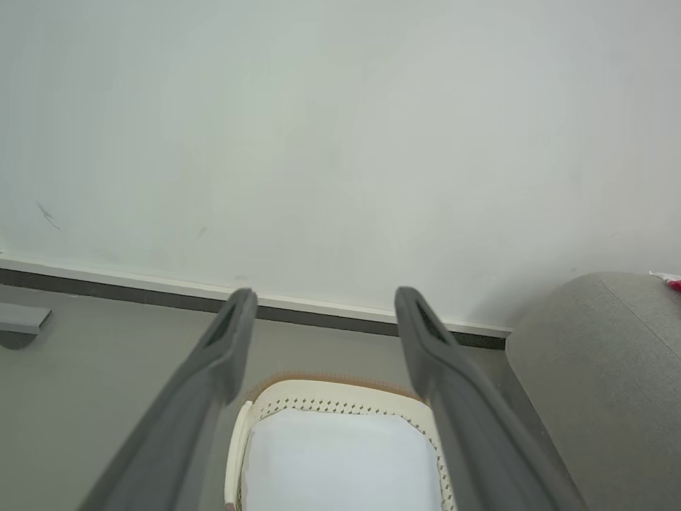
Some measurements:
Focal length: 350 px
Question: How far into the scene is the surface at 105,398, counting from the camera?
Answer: 51.1 centimetres

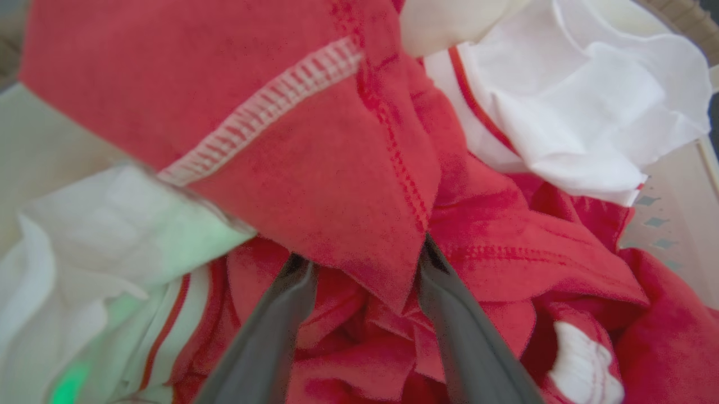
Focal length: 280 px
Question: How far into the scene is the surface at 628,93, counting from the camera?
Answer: 10.8 centimetres

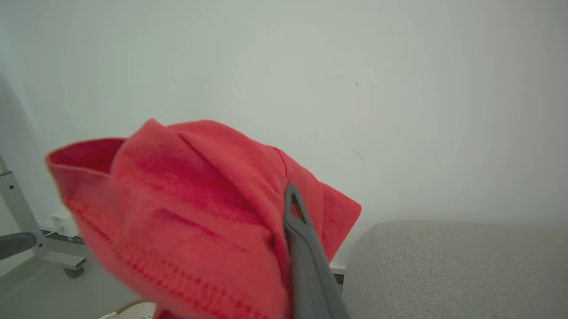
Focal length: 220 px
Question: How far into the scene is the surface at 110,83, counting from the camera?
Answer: 57.3 centimetres

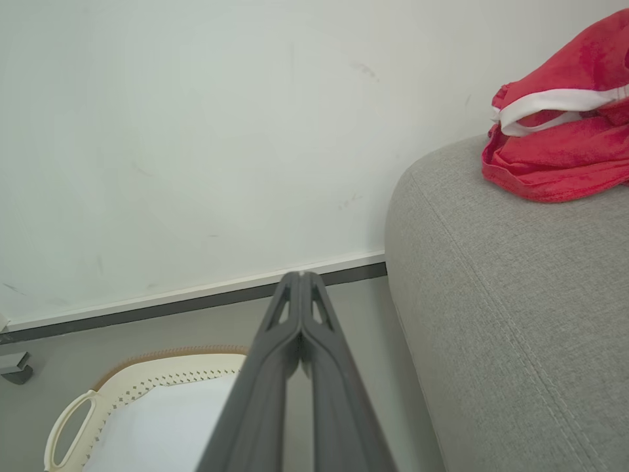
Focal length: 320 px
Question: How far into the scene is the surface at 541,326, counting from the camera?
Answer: 20.2 centimetres

